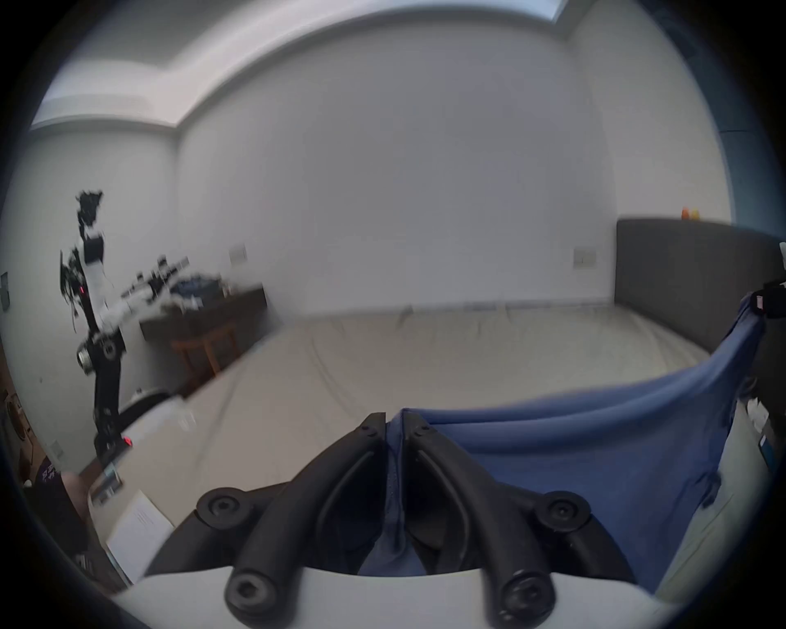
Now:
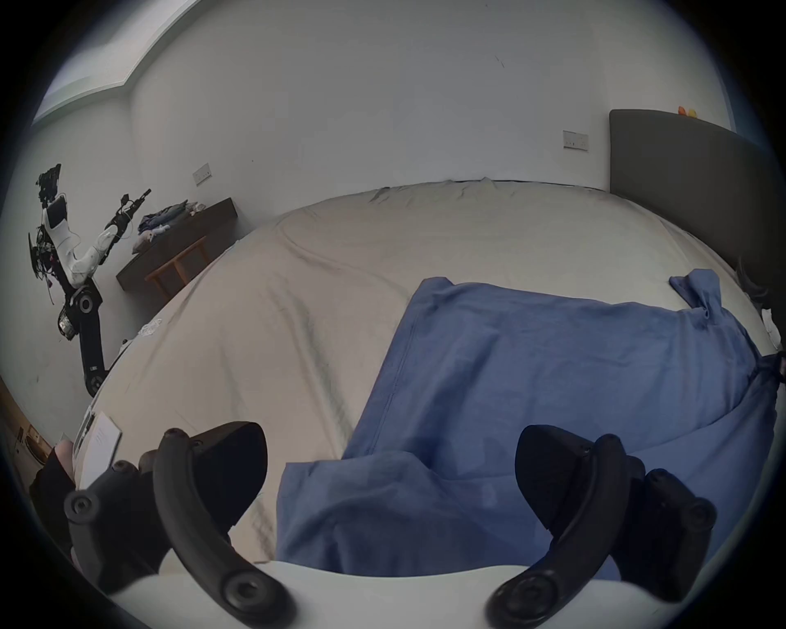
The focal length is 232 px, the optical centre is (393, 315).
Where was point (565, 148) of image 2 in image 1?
[574, 266]
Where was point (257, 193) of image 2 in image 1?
[289, 290]
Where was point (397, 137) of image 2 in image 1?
[423, 260]
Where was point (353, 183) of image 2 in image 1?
[380, 299]
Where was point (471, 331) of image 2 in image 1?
hidden
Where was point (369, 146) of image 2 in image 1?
[397, 267]
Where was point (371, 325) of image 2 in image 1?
hidden
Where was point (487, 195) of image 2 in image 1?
[502, 331]
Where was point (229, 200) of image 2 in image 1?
[260, 288]
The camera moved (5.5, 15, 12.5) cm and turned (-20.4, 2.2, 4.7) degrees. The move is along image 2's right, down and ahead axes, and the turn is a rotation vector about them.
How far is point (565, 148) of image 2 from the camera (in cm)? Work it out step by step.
In image 1: (574, 266)
Lens distortion: too large to triangulate
Estimated depth ≈ 77.6 cm
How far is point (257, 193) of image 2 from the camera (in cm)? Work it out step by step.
In image 1: (289, 290)
Lens distortion: too large to triangulate
Estimated depth ≈ 110.5 cm
